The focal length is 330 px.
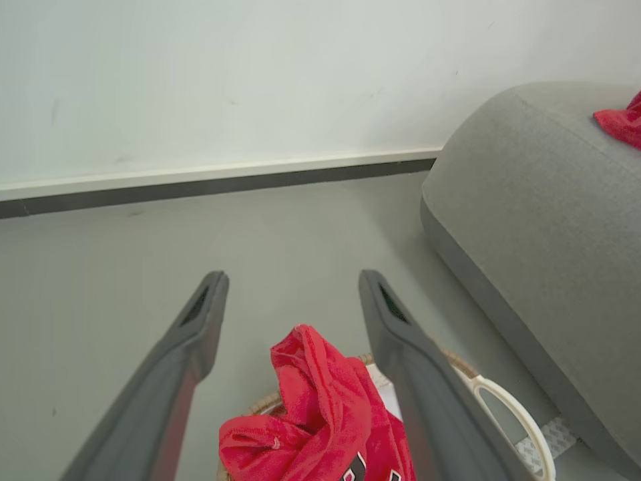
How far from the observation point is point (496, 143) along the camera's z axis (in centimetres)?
50.5

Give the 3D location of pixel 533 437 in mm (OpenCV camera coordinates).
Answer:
(207, 191, 318)

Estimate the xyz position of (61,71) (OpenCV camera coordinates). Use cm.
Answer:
(-36.6, -24.1, 41.9)

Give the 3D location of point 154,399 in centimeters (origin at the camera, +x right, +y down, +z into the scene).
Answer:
(-3.3, 3.2, 6.1)

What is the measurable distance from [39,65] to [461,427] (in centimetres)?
60.3

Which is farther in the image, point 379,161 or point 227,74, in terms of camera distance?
point 379,161

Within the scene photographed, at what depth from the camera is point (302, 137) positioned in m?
0.684

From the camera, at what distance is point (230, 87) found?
0.545 metres

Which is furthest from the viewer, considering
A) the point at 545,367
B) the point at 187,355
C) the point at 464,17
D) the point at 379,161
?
the point at 379,161

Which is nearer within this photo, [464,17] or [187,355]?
[187,355]

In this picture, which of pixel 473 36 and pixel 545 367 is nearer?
pixel 545 367

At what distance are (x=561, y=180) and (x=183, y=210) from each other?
610 millimetres

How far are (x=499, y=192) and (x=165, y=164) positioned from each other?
563 mm

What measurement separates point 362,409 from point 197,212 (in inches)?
19.35

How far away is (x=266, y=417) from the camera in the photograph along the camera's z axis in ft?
0.918

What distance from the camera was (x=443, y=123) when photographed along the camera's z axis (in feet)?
2.711

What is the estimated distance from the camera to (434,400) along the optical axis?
0.220 ft

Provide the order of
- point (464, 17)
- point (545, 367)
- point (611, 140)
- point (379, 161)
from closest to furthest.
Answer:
1. point (611, 140)
2. point (545, 367)
3. point (464, 17)
4. point (379, 161)

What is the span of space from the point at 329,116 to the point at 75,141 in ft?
1.526

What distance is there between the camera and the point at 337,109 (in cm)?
66.8

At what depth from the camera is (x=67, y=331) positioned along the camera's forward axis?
1.389ft

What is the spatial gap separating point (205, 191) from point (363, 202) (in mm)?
359

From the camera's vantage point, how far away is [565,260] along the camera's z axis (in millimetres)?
435
